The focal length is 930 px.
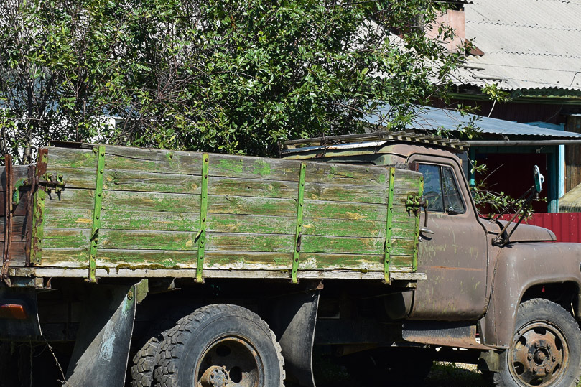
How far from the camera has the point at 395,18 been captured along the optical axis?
10.7 m

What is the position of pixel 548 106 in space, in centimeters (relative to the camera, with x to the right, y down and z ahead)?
(532, -179, 1963)

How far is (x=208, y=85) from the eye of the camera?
9.50 meters

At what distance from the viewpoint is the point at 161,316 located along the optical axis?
22.5 feet

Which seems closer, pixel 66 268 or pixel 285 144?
pixel 66 268

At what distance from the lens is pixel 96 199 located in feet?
19.7

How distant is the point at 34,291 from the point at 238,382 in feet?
6.07

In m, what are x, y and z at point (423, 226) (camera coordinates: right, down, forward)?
(1.13, 0.28, 8.03)

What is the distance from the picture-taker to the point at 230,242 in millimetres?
6660

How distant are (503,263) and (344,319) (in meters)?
1.59

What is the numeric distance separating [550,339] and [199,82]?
4249mm

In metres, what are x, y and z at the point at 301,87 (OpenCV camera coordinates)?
(0.11, -1.07, 9.44)

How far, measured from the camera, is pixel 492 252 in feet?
28.1

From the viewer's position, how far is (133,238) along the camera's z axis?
619 centimetres

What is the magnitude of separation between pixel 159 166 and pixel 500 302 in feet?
12.2

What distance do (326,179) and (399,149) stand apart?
118 cm

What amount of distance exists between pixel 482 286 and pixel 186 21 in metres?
4.07

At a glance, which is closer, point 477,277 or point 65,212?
point 65,212

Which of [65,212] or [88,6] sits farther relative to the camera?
[88,6]

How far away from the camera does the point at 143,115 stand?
9.39 m

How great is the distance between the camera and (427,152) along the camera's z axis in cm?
831

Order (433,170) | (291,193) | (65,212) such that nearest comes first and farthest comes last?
(65,212)
(291,193)
(433,170)

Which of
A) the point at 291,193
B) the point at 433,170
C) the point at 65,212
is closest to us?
the point at 65,212
